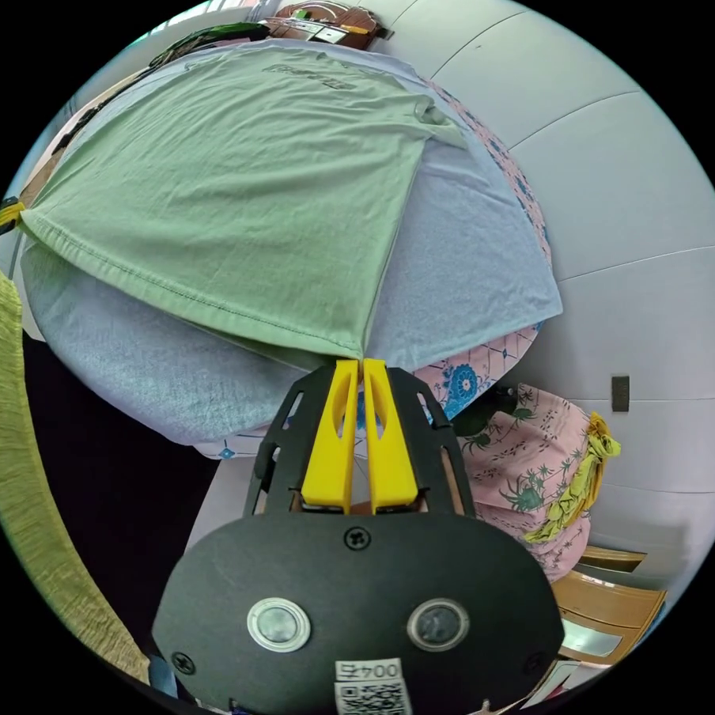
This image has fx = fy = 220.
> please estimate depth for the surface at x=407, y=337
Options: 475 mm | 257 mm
257 mm
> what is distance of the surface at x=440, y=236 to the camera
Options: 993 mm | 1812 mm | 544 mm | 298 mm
298 mm
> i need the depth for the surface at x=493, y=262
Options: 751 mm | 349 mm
349 mm
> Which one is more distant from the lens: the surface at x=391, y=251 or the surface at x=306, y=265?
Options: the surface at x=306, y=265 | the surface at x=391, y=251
the surface at x=391, y=251
